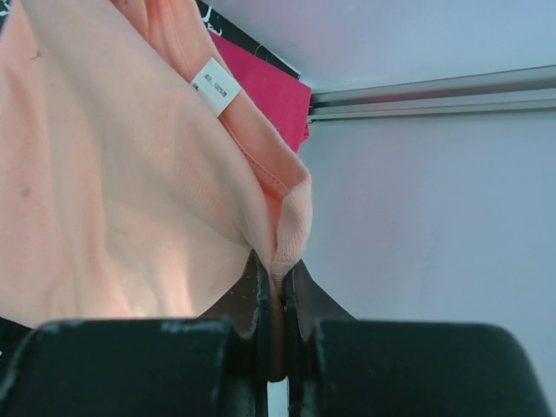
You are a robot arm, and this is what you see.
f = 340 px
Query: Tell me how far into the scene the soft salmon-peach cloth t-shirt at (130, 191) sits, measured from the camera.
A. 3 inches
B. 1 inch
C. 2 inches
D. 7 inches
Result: D.
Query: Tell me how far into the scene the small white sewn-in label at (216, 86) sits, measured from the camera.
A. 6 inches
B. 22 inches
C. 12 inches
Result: A.
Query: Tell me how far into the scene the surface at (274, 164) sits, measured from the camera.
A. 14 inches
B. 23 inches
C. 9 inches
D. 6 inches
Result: D.
